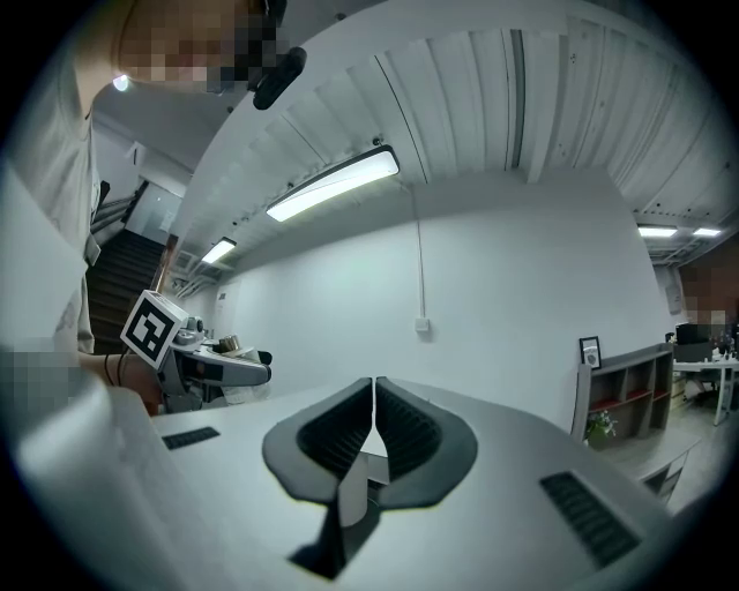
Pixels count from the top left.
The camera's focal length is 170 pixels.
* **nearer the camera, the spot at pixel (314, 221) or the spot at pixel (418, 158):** spot at pixel (418, 158)
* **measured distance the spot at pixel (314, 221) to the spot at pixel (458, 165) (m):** 1.6
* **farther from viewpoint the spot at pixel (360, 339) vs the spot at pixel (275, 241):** spot at pixel (275, 241)
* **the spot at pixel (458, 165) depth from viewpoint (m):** 1.2
